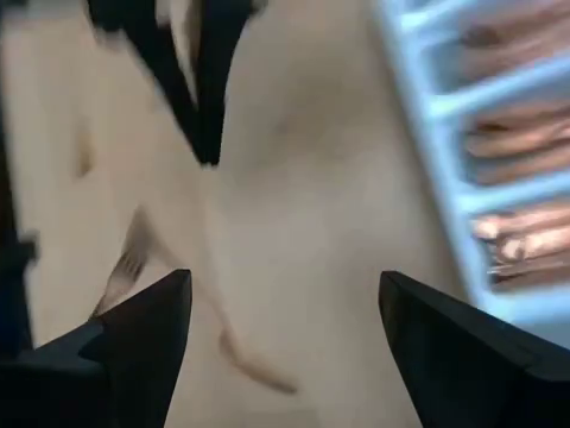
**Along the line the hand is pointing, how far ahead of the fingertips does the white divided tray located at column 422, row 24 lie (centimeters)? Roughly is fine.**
17

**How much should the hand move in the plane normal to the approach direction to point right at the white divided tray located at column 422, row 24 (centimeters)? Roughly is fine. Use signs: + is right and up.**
[+10, +8]

